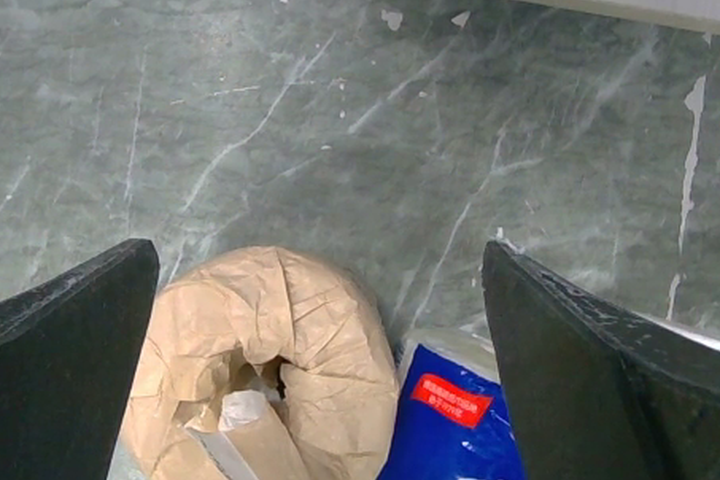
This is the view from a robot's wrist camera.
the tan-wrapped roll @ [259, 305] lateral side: Left
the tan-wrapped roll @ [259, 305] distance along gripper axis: 2.7 cm
